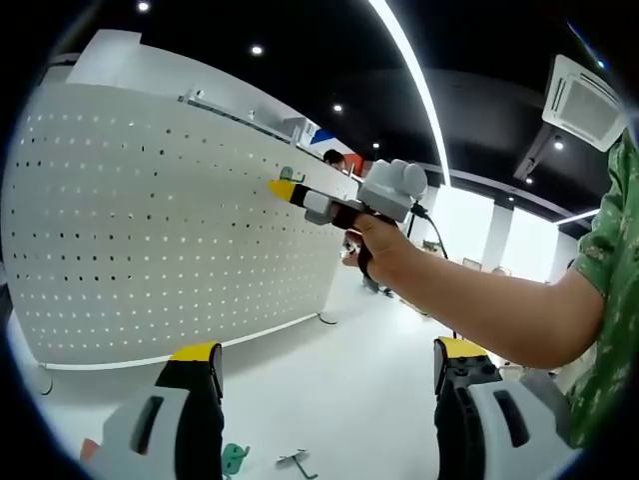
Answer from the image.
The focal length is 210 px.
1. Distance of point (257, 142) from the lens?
approx. 272 millimeters
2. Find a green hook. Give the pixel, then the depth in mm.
(290, 174), 342 millimeters
